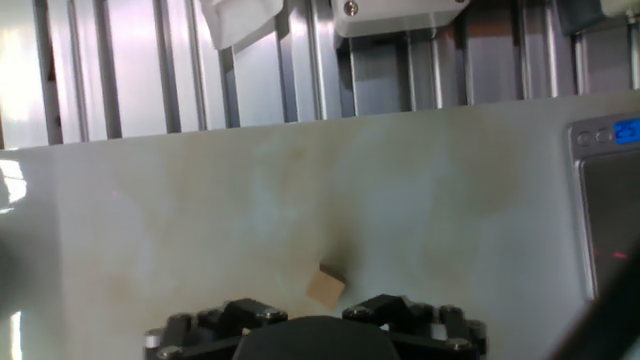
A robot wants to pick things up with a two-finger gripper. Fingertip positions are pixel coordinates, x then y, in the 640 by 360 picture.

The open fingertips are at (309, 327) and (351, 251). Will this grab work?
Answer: Yes

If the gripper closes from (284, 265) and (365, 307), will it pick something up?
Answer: Yes

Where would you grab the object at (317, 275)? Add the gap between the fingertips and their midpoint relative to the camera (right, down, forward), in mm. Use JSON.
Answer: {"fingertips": [[293, 326], [358, 247]], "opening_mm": 68, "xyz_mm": [2, 75, 303]}

